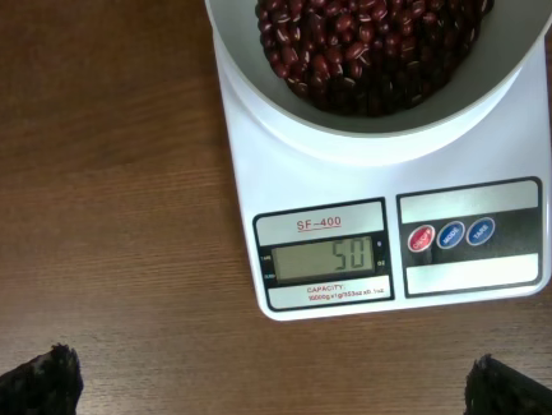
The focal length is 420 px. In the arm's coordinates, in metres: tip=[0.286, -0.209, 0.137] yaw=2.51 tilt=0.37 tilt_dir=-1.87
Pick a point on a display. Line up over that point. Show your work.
Display: pixel (326, 259)
Spot straight below the gripper: (308, 268)
Gap right in the picture ≈ 0.009 m
Gap up in the picture ≈ 0.006 m
Picture right, in the arm's axes = (cos(yaw), sin(yaw)) = (cos(2.51), sin(2.51)) = (-0.807, 0.590)
Picture up, in the arm's axes = (-sin(yaw), cos(yaw)) = (-0.590, -0.807)
Move = gap right · picture right + gap up · picture up = 0.009 · (-0.807, 0.590) + 0.006 · (-0.590, -0.807) = (-0.011, 0.000) m
New position = tip + move = (0.286, -0.209) + (-0.011, 0.000) = (0.275, -0.209) m
Distance to move = √((-0.011)² + 0.000²) = 0.011 m
Lined up to begin with (within 0.02 m)? 0.011 < 0.02, so yes
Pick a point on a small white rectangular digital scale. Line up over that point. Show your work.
Small white rectangular digital scale: pixel (414, 234)
Spot straight below the gripper: (308, 268)
Gap right in the picture ≈ 0.053 m
Gap up in the picture ≈ 0.020 m
Picture right, in the arm's axes = (cos(yaw), sin(yaw)) = (cos(2.51), sin(2.51)) = (-0.807, 0.590)
Picture up, in the arm's axes = (-sin(yaw), cos(yaw)) = (-0.590, -0.807)
Move = gap right · picture right + gap up · picture up = 0.053 · (-0.807, 0.590) + 0.020 · (-0.590, -0.807) = (-0.055, 0.015) m
New position = tip + move = (0.286, -0.209) + (-0.055, 0.015) = (0.231, -0.194) m
Distance to move = √((-0.055)² + 0.015²) = 0.057 m
Lined up to begin with (within 0.02 m)? 0.057 ≥ 0.02, so no
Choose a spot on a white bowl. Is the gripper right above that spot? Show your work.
White bowl: pixel (472, 95)
Spot straight below the gripper: (308, 268)
Gap right in the picture ≈ 0.059 m
Gap up in the picture ≈ 0.077 m
Picture right, in the arm's axes = (cos(yaw), sin(yaw)) = (cos(2.51), sin(2.51)) = (-0.807, 0.590)
Picture up, in the arm's axes = (-sin(yaw), cos(yaw)) = (-0.590, -0.807)
Move = gap right · picture right + gap up · picture up = 0.059 · (-0.807, 0.590) + 0.077 · (-0.590, -0.807) = (-0.093, -0.027) m
New position = tip + move = (0.286, -0.209) + (-0.093, -0.027) = (0.193, -0.236) m
Distance to move = √((-0.093)² + (-0.027)²) = 0.097 m
Lined up (within 0.02 m)? 0.097 ≥ 0.02, so no
